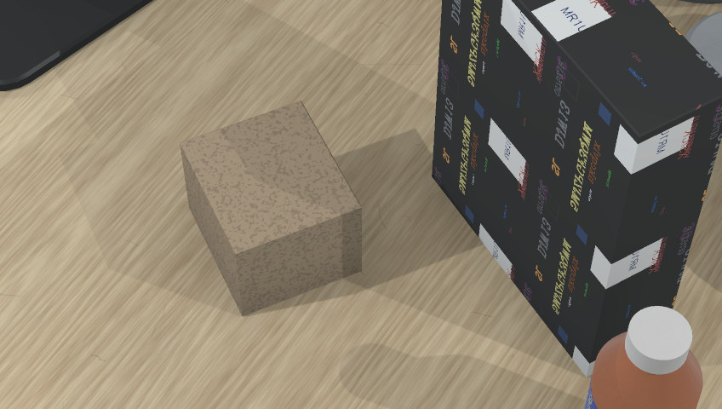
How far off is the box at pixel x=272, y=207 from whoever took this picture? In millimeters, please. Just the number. 886
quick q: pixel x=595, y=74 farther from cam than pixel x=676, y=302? Nope.
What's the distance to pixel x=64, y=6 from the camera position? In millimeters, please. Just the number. 1050
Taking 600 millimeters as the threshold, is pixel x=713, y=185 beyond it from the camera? Yep.
